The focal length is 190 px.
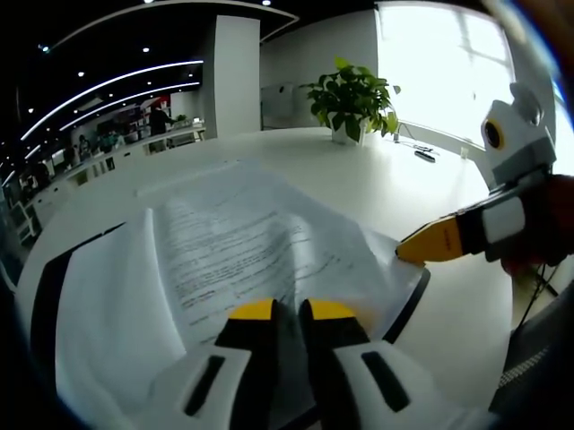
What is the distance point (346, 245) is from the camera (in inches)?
6.54

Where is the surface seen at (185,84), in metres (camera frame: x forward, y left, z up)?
(4.523, 3.512, 4.400)

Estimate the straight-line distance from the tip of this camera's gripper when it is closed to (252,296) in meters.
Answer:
0.030

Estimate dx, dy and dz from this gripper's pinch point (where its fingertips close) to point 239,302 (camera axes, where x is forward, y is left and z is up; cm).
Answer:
(0.3, 3.8, -0.2)

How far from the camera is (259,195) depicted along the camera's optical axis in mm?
268

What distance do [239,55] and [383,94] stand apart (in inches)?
101.05

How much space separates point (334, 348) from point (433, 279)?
14.6 centimetres

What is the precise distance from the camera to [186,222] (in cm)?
20.0

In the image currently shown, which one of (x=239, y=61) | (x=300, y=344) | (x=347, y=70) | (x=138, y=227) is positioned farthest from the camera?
(x=239, y=61)

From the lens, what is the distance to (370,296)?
0.116 metres

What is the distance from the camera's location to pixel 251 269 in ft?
0.479

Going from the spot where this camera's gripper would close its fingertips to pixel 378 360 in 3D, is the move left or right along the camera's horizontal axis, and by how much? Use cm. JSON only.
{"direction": "right", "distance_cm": 2.8}

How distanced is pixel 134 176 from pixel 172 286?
20.77 inches

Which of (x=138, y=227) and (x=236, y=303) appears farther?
(x=138, y=227)

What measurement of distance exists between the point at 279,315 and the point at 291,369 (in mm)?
38

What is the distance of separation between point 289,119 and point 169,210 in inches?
126.32

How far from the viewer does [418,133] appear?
5.299ft

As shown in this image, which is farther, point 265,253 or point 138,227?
point 138,227

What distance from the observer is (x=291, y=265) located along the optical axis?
0.491 feet

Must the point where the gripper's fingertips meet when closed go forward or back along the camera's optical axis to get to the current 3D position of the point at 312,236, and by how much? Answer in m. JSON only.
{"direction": "forward", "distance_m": 0.066}

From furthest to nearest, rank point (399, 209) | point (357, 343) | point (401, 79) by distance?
point (401, 79) > point (399, 209) > point (357, 343)

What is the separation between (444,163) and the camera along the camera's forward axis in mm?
611

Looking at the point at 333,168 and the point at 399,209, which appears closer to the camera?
the point at 399,209

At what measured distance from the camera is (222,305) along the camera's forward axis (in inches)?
4.53

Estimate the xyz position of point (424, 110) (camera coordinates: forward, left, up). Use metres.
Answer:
(1.440, -1.488, 1.147)

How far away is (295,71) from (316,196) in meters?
3.264

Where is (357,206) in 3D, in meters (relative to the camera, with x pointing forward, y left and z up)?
(0.256, -0.096, 0.012)
